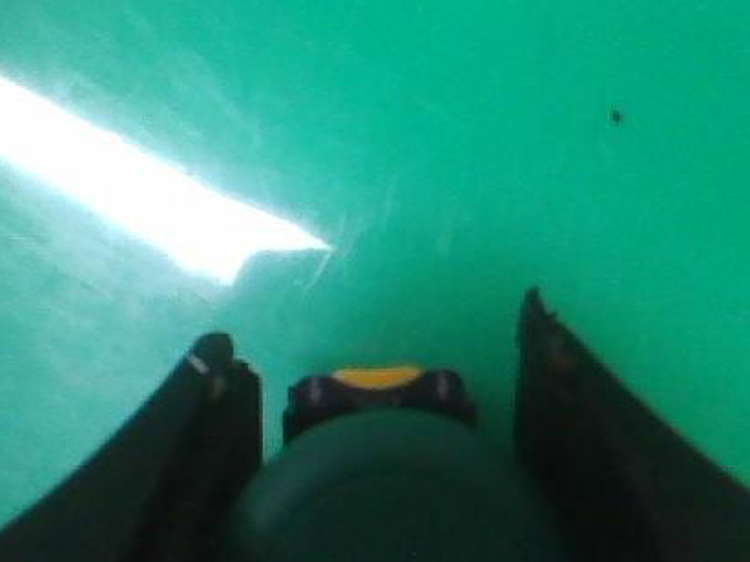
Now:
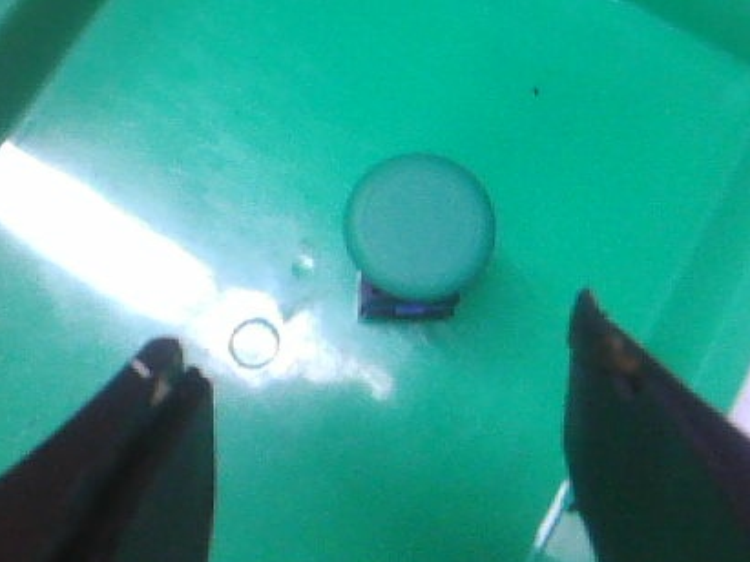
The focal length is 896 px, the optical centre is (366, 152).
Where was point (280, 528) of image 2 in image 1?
out of view
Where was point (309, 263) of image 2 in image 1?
hidden
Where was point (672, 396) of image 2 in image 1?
on the gripper
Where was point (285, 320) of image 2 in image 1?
hidden
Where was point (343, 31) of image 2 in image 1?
[275, 26]
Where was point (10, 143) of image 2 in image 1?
out of view
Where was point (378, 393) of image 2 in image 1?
out of view
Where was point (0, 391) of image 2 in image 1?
out of view
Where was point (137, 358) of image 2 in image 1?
on the gripper
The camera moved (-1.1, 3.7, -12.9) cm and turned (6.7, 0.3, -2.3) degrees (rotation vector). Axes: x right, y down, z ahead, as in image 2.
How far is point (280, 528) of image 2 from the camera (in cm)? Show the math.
Same point in image 1: out of view, so can't triangulate
Depth ≈ 27.2 cm
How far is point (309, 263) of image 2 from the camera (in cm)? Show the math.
Same point in image 1: hidden, so can't triangulate
Depth ≈ 29.4 cm
